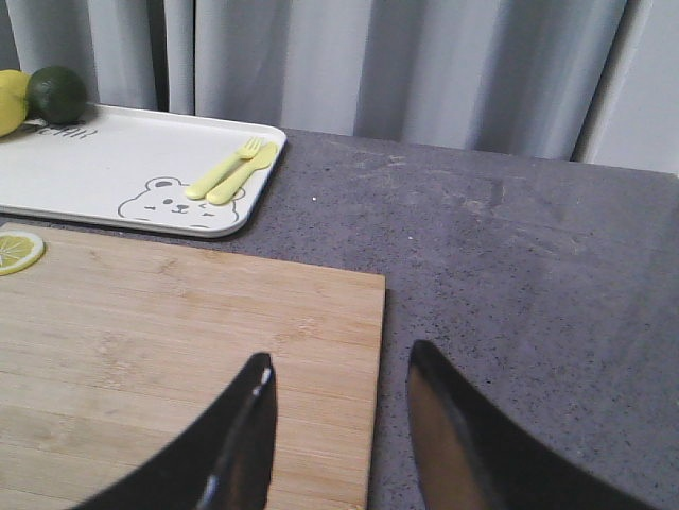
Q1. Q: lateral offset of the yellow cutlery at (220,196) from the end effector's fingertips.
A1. left 12.4 centimeters

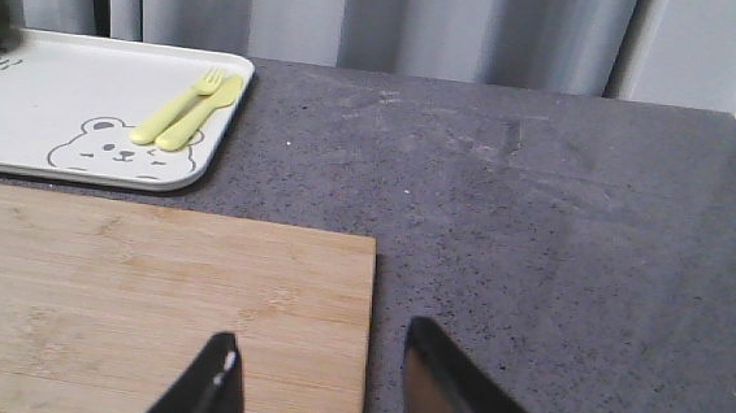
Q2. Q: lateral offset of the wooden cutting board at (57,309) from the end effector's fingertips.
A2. left 14.5 centimeters

